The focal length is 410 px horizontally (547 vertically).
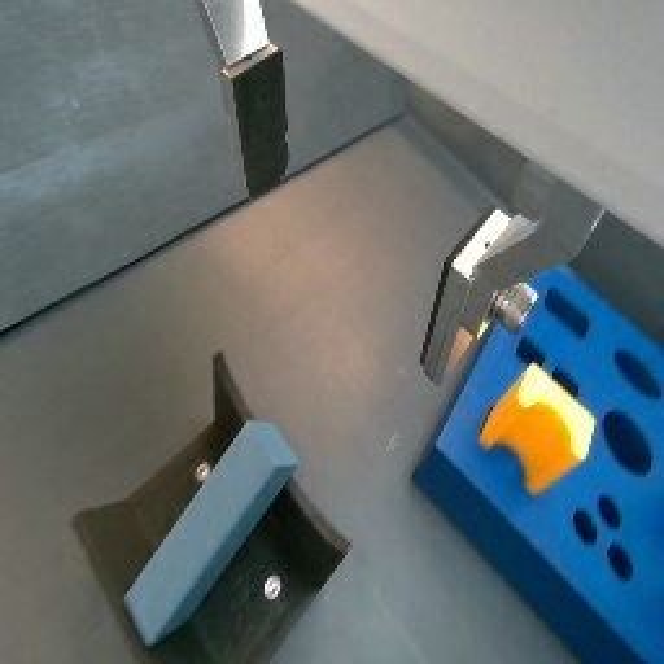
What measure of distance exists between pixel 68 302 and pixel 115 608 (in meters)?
0.202

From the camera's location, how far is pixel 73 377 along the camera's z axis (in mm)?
307

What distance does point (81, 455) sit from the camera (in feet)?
0.930

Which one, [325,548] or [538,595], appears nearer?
[325,548]

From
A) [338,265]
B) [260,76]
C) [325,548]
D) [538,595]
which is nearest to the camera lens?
[260,76]

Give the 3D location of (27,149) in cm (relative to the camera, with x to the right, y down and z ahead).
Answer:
(-23.0, -10.6, 31.0)

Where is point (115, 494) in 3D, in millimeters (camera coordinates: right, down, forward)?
(-144, 84, 277)

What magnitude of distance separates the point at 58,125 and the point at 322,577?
1.076ft

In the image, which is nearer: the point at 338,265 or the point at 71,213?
the point at 71,213

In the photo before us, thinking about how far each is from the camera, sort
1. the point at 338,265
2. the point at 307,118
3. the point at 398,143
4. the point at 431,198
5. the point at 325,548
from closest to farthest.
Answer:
the point at 325,548 < the point at 338,265 < the point at 307,118 < the point at 431,198 < the point at 398,143

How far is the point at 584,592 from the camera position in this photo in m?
0.262

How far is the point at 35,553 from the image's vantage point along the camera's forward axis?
0.252 meters

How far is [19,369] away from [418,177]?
44.2 cm

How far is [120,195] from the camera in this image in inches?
13.83

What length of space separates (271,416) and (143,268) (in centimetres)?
15.7

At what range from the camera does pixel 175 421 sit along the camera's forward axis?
1.012 ft

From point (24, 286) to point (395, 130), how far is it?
0.444 metres

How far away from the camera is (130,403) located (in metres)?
0.307

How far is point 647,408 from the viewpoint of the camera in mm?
348

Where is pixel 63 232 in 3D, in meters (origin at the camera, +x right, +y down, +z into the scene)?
(-0.212, -0.061, 0.326)

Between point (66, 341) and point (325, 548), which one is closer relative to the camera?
point (325, 548)

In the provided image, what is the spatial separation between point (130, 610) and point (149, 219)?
0.249 meters

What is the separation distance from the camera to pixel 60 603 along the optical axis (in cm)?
24.3
